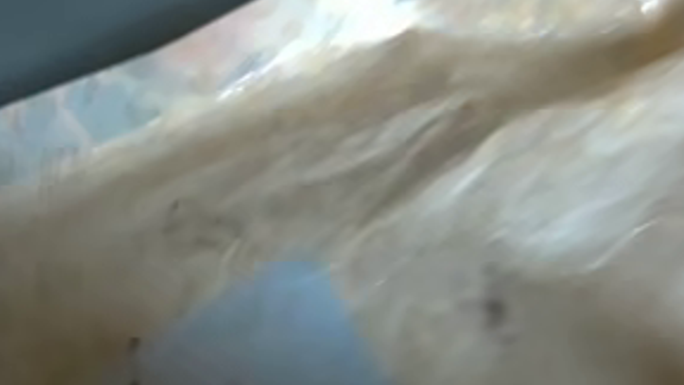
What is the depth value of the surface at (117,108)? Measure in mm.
Looks like 100 millimeters.
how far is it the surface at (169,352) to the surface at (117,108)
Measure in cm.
Just about 3.2 centimeters.
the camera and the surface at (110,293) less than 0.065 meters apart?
No
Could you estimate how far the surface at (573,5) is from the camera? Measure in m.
Estimated at 0.103 meters.
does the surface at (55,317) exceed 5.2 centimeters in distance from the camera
Yes
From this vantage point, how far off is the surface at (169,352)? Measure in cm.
About 9.2 centimeters from the camera.
